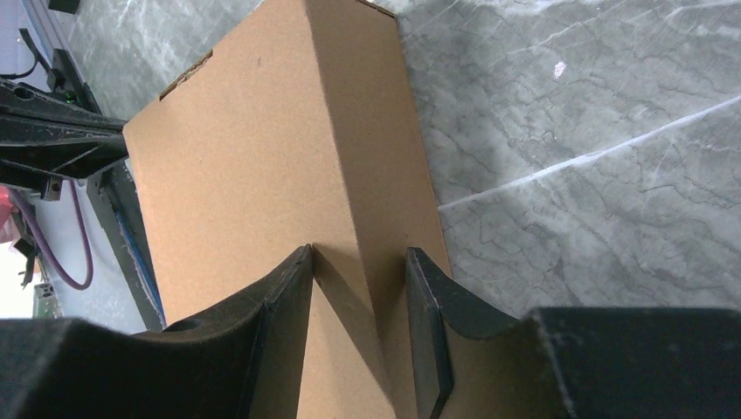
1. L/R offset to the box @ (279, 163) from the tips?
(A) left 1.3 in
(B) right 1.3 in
A
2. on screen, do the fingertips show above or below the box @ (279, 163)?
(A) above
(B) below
B
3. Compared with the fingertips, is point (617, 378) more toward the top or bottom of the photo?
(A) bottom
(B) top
A
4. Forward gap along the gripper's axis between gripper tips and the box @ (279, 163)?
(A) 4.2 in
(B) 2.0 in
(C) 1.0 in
C
